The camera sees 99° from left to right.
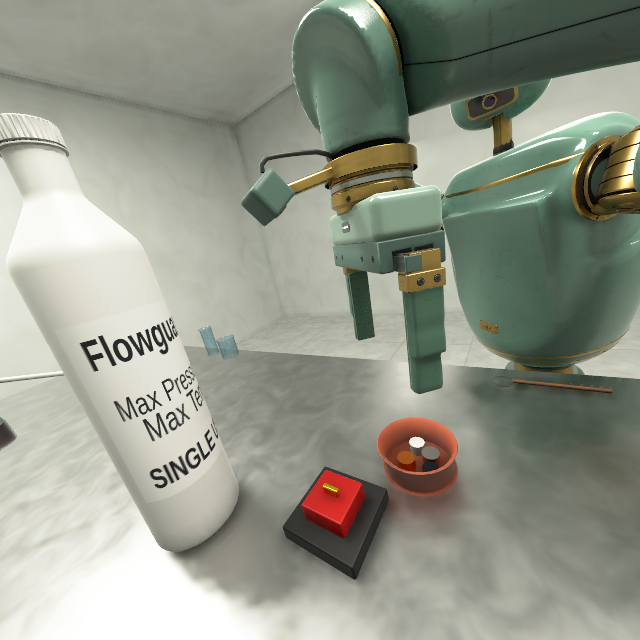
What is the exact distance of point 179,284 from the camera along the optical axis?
334.0cm

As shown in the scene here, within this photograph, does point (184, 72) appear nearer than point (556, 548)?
No

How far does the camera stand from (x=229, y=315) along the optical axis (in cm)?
390.7

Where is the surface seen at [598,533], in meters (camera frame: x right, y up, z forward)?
(0.254, -0.195, 0.249)

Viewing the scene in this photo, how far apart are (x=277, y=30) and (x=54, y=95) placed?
2098mm

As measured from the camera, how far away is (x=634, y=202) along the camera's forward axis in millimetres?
376

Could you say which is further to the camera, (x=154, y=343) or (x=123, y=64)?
(x=123, y=64)

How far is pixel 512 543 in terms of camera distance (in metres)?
0.26

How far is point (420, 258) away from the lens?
0.519ft

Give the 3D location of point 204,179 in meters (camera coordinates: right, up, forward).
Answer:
(-1.539, 1.872, 3.634)

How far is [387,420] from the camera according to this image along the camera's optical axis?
0.46 metres

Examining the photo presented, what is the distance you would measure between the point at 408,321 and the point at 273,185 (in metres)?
0.12

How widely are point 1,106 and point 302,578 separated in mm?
3777

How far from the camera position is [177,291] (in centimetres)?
331.9

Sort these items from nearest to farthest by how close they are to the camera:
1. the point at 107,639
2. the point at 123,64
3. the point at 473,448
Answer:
1. the point at 107,639
2. the point at 473,448
3. the point at 123,64

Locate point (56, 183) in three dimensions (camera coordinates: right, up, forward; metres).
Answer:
(-0.235, 0.122, 0.244)

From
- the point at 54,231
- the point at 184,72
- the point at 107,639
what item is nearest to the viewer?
the point at 54,231

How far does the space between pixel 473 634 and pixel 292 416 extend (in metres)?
0.36

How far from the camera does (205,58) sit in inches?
101.67

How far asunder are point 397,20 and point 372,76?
0.111 feet

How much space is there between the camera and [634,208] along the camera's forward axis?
390 millimetres

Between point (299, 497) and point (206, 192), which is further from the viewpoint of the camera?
point (206, 192)

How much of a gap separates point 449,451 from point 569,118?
3.17 meters
